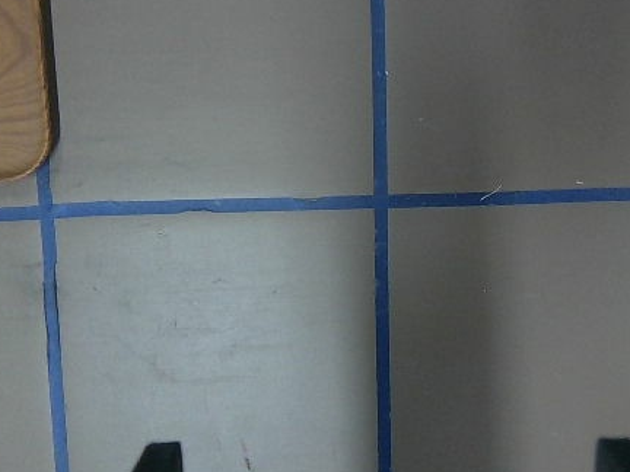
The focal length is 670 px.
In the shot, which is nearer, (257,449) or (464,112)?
(464,112)

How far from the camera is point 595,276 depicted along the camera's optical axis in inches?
19.42

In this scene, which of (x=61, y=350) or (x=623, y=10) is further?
(x=61, y=350)

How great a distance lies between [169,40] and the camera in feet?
1.556

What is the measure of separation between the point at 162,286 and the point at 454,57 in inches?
10.54

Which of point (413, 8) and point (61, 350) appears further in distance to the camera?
point (61, 350)

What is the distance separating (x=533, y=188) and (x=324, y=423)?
23.2 centimetres

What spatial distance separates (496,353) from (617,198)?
14.4 centimetres

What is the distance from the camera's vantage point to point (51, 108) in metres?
0.481

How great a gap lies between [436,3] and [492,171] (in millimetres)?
126

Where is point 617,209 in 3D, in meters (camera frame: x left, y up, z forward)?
(-0.221, 0.020, 0.487)

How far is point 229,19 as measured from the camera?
47.2cm

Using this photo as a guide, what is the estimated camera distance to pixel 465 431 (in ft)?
1.673

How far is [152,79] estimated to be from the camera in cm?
47.8

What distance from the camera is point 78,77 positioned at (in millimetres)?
478

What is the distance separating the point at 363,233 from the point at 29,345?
25.8 cm

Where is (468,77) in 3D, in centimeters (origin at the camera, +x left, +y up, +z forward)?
(-11.0, 11.3, 47.5)

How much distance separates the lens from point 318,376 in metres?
0.505

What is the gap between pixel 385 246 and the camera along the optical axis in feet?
1.615

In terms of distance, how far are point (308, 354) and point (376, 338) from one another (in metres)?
0.052

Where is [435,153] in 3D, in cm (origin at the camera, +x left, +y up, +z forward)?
(-8.7, 6.0, 48.3)
